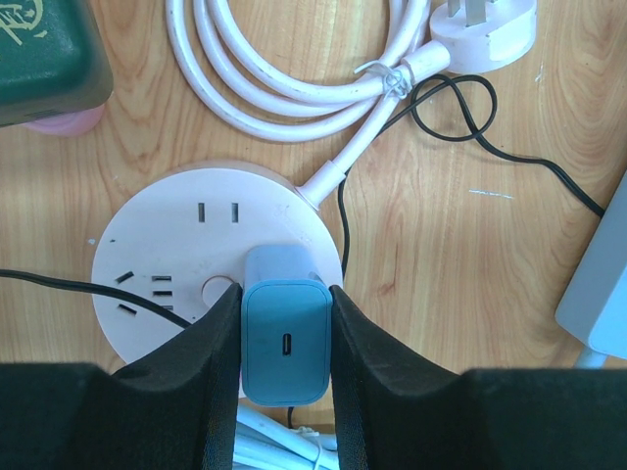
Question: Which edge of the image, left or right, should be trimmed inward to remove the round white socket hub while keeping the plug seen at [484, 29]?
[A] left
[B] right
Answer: A

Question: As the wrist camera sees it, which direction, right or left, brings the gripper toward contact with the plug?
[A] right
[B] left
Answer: A

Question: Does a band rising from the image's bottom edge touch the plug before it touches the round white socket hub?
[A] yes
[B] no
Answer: B

